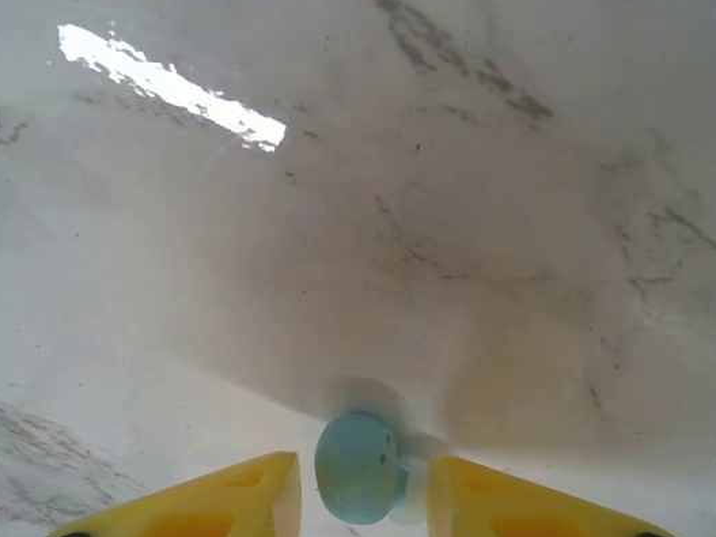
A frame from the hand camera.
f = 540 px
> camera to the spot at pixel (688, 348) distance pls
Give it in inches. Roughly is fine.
3 in
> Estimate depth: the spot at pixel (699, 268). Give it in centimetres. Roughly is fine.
7 cm
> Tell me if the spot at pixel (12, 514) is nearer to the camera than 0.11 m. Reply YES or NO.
NO
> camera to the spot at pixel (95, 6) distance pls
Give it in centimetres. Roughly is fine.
6 cm
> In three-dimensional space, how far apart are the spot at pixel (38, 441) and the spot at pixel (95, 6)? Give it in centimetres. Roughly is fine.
10 cm
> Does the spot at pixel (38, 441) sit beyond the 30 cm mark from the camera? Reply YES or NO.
NO
